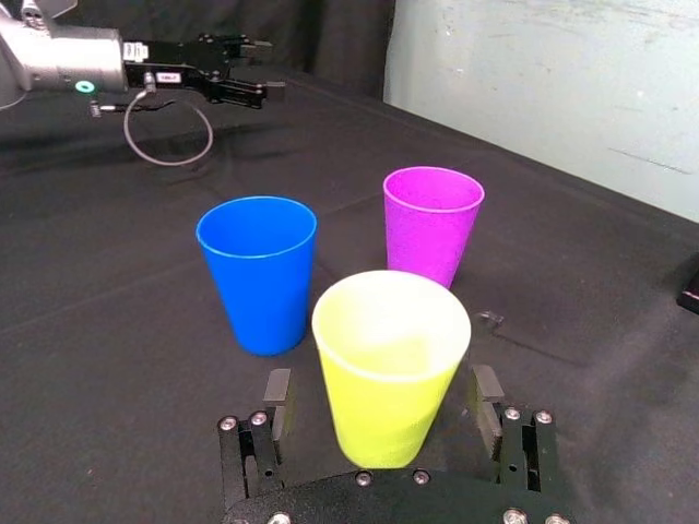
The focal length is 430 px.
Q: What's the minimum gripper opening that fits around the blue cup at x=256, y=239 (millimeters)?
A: 52 millimeters
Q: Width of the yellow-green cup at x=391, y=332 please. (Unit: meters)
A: 0.056 meters
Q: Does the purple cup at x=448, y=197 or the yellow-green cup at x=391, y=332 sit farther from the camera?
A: the purple cup
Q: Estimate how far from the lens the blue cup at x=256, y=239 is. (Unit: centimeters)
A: 26.7 centimeters
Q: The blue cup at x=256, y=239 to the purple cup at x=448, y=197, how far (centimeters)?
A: 13.6 centimeters
